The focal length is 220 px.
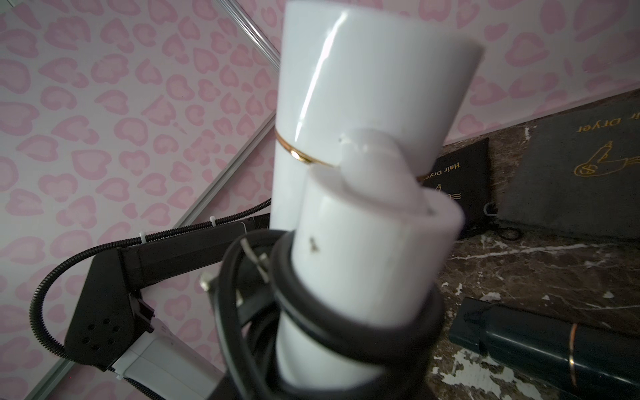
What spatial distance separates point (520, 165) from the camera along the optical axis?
41.8 centimetres

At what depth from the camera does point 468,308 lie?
31.4 cm

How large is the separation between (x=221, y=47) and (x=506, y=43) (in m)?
0.746

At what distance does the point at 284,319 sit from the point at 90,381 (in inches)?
30.74

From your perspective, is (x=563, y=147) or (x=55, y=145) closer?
(x=563, y=147)

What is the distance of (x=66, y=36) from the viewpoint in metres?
0.539

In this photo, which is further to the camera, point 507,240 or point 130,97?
point 130,97

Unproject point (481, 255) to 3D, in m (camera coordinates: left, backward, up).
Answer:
(-0.280, -0.383, -0.088)

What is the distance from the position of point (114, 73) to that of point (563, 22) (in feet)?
3.186

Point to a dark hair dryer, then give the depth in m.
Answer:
(554, 350), 0.219 m

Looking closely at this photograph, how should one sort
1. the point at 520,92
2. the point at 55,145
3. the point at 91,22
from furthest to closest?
the point at 91,22 → the point at 55,145 → the point at 520,92

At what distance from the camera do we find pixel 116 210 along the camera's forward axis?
0.569 meters

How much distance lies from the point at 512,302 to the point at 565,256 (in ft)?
0.295

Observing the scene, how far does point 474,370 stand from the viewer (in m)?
0.301

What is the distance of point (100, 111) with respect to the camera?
0.564 metres

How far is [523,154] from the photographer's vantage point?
44.1 cm

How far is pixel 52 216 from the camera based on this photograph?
51.4cm

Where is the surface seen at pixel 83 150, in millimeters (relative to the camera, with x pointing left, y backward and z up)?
(573, -546, 114)
